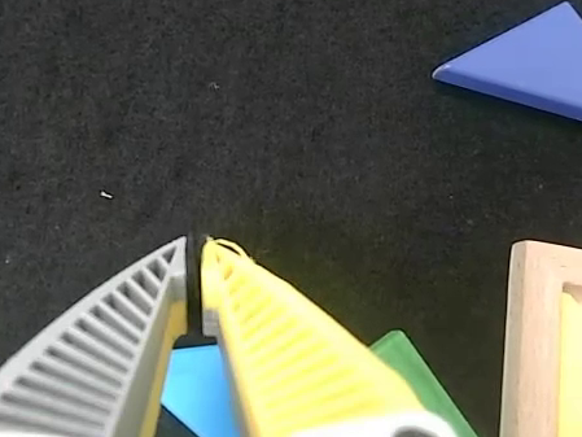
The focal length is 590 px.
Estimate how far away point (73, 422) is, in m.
0.08
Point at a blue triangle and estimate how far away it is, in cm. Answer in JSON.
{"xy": [558, 70], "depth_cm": 17.1}
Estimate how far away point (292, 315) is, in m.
0.11
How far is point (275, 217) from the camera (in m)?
0.16
